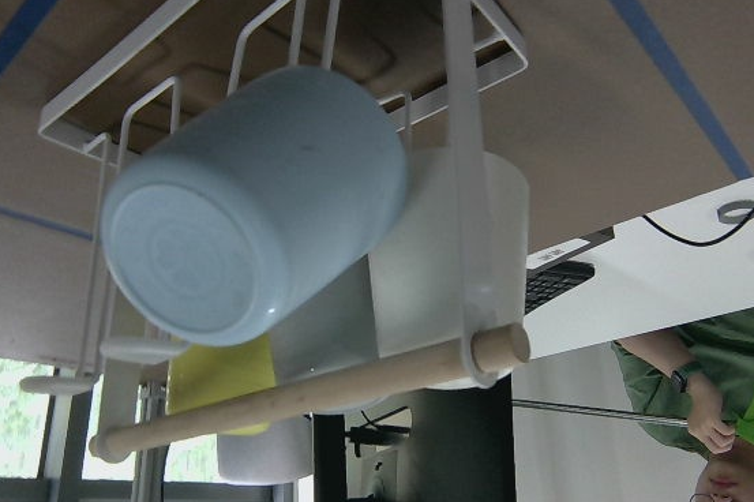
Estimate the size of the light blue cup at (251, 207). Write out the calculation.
Physical size ≈ 10.0 cm
Opposite edges: (129, 300), (381, 109)
Size in pixels = sqrt((381 - 129)^2 + (300 - 109)^2) = 316 px
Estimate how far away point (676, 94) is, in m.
0.353
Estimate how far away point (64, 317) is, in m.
0.642
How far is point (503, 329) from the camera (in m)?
0.193
